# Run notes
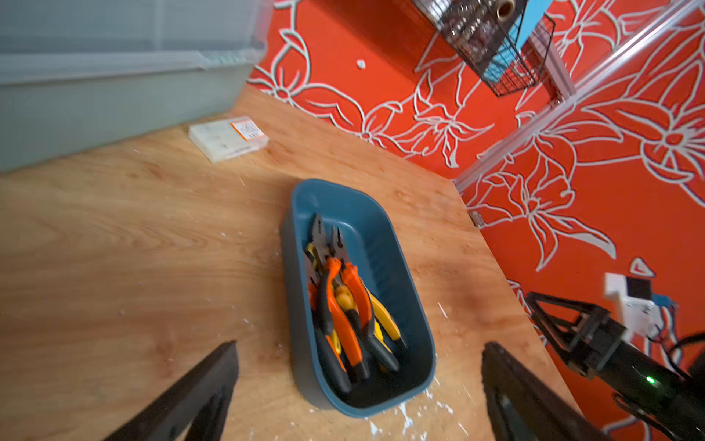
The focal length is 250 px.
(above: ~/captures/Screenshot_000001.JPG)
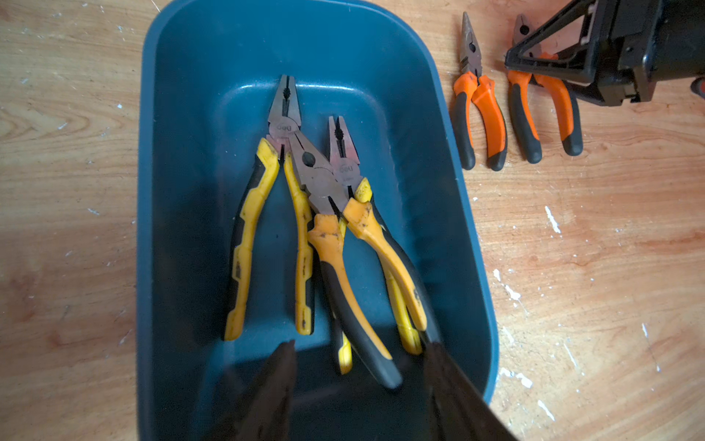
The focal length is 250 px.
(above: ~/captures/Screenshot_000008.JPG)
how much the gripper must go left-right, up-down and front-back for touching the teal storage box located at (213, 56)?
left: 3.6 in, then up: 4.0 in, then forward: 4.8 in
